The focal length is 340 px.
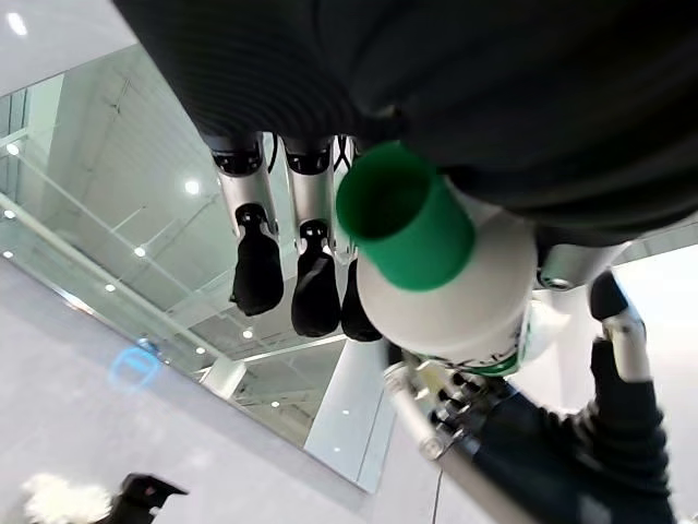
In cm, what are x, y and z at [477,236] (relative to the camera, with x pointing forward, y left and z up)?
(10.2, -3.6, 1.4)

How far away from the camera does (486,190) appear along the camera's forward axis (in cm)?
6.8

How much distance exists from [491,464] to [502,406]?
0.03m

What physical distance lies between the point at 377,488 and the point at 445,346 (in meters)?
0.68

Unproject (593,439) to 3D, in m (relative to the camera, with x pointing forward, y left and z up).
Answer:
(0.172, -0.119, -0.079)

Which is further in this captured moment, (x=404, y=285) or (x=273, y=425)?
(x=273, y=425)

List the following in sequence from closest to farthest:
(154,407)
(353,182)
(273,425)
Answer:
1. (353,182)
2. (154,407)
3. (273,425)

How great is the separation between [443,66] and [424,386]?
18.4 centimetres

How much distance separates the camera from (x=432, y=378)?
202 millimetres

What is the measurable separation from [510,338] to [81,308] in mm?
497

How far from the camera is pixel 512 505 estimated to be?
163 millimetres

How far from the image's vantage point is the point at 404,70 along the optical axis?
52mm

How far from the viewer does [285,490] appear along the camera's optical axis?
531 millimetres

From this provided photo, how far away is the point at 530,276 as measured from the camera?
0.11 m

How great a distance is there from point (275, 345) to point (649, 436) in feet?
1.69

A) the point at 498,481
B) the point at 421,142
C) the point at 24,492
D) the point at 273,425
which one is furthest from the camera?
the point at 273,425

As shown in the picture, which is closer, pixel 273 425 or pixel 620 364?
pixel 620 364

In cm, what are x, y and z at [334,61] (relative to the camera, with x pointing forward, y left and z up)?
(6.0, 0.4, 3.9)

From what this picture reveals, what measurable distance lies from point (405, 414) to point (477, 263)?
0.436 feet

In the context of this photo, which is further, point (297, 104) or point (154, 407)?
point (154, 407)

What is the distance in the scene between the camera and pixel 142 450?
1.366 ft

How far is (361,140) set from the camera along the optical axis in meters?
0.09

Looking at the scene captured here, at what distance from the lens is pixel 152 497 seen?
0.35 metres
